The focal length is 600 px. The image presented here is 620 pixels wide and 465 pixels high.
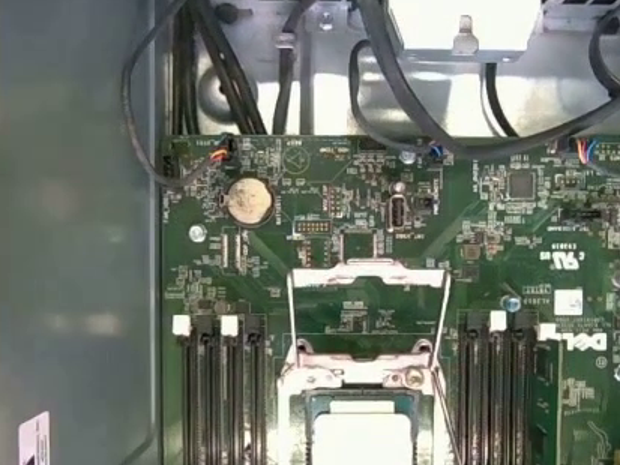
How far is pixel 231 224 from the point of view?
27.6 centimetres

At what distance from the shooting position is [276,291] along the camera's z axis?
0.273 m

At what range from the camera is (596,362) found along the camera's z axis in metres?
0.265

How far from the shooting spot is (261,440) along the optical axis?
0.877 ft

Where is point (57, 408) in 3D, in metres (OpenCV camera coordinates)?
(-0.075, 0.053, 0.177)

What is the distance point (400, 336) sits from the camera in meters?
0.270

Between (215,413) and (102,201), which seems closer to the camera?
(102,201)

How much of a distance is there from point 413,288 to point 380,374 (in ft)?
0.138

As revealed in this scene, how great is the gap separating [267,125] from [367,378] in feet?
0.424

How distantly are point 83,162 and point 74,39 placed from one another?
0.038 metres

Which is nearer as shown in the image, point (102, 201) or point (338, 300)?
point (102, 201)

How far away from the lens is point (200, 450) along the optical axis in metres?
0.269

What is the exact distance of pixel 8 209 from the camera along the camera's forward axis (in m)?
0.153

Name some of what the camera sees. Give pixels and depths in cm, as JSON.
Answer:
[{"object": "cpu", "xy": [362, 459], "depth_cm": 25.9}]

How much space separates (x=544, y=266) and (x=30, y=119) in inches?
8.45

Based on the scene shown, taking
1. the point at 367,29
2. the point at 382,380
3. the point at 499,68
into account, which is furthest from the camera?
the point at 499,68

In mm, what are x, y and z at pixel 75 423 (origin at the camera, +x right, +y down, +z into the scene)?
(-75, 61, 189)

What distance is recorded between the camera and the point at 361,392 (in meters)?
0.264
